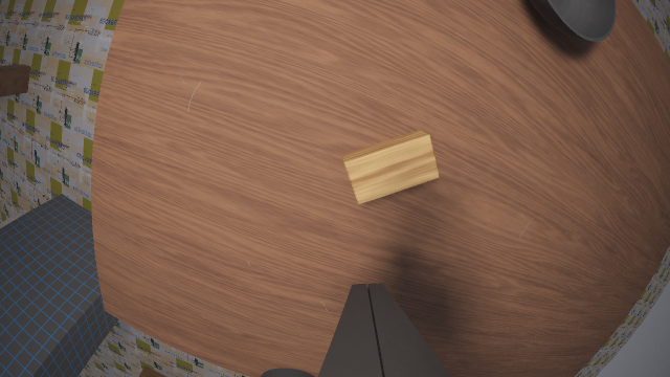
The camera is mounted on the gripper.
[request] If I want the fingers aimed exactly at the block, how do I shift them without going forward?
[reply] 0.029m to the right / 0.019m up
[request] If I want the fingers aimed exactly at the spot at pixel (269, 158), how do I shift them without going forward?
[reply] 0.066m to the left / 0.019m up
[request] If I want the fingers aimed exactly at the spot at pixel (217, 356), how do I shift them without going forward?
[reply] 0.175m to the left / 0.253m down
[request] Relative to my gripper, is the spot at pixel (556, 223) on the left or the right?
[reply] right
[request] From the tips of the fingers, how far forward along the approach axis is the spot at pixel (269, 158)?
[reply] 0.138m
